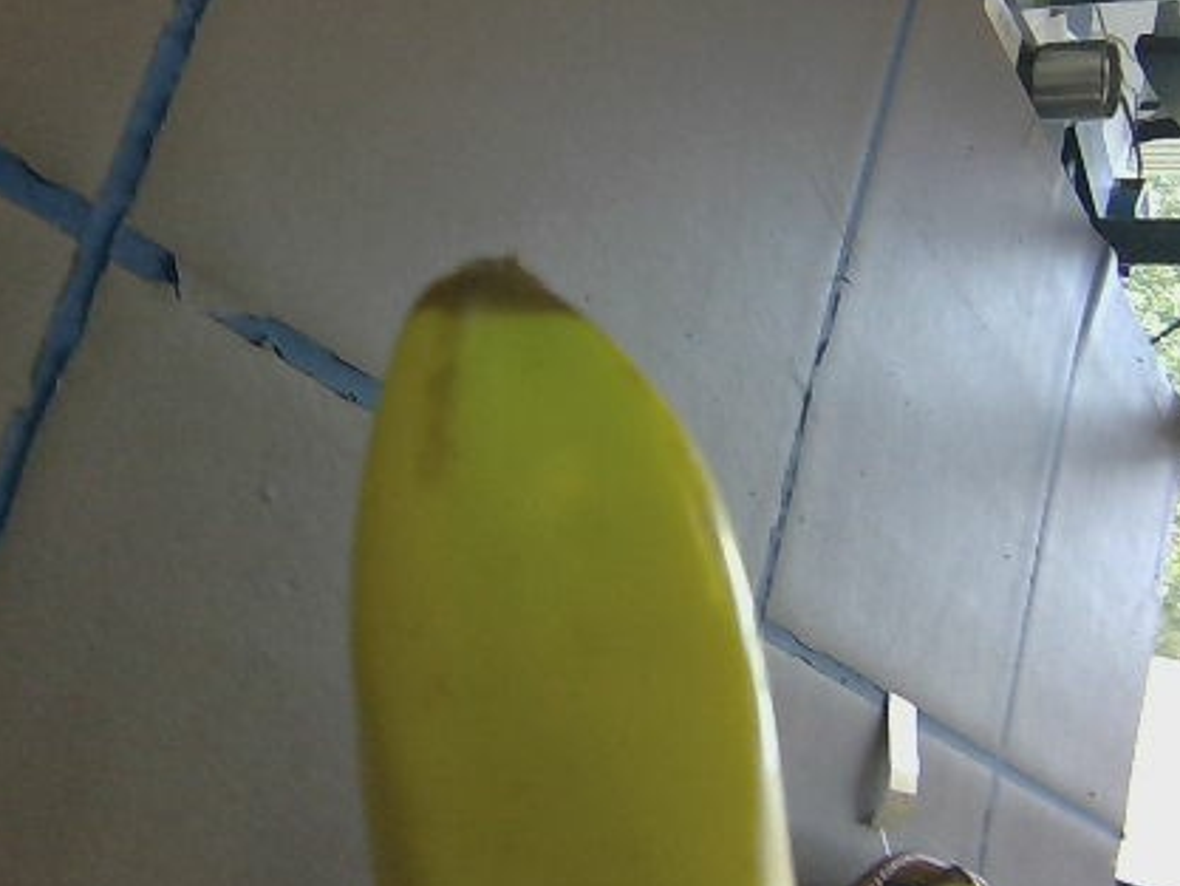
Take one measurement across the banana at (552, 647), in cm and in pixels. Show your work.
Real span ≈ 3.6 cm
Edge pixels: (356, 670), (750, 624)
Span in pixels = sqrt((750 - 356)^2 + (670 - 624)^2) = 397 px
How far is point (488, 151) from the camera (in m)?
0.444
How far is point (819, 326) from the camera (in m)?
0.650
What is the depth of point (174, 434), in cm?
35.2
